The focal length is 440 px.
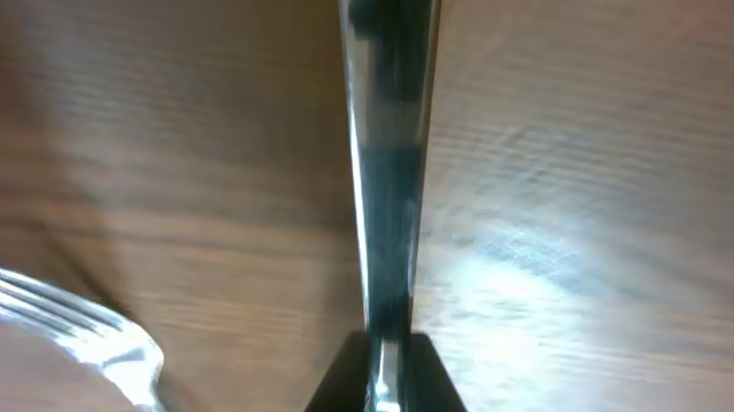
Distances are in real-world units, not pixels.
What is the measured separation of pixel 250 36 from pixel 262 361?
9.3cm

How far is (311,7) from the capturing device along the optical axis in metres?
0.086

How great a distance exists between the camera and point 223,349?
0.133 meters

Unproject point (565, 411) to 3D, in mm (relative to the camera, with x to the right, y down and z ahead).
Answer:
(63, 65, 137)

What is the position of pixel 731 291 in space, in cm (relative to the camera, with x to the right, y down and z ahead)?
(9.8, 2.3, 11.2)

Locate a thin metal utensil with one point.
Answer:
(388, 155)

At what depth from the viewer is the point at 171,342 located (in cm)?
13.2

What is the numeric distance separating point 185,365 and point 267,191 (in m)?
0.069

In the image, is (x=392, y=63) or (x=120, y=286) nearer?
(x=392, y=63)

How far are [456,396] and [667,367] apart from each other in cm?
9.8

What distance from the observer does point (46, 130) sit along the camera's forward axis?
103 mm

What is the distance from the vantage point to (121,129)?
10.1cm

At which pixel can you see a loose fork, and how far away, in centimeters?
(79,329), 13.2 centimeters

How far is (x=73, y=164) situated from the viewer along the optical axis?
0.106 m

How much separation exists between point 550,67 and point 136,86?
8.9cm

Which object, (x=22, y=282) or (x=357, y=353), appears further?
(x=22, y=282)

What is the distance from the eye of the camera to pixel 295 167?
0.337 ft

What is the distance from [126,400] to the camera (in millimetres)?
146
